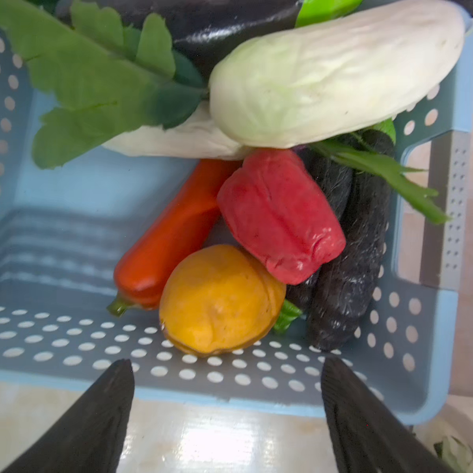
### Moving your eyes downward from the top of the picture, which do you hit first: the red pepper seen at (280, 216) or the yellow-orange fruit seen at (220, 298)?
The red pepper

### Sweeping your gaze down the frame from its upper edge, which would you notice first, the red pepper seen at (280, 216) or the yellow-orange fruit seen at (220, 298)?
The red pepper

